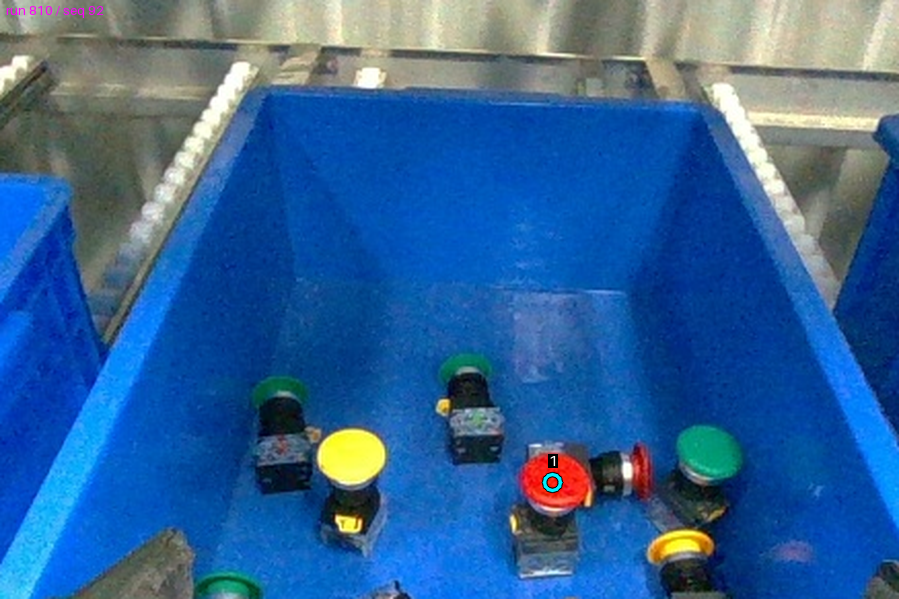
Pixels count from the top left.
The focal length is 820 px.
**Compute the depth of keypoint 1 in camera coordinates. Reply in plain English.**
It's 46.3 cm away.

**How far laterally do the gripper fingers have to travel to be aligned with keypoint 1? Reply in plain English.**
Close to 5.3 cm to the right.

